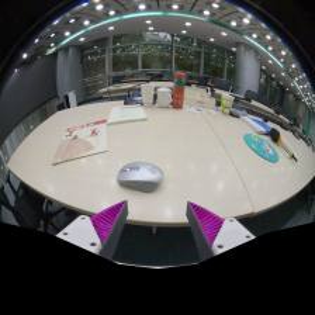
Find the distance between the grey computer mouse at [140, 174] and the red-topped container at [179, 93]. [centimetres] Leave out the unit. 57.5
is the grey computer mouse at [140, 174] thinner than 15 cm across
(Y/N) Y
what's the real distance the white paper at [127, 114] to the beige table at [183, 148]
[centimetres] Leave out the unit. 35.4
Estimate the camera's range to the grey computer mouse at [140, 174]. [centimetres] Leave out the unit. 24.0
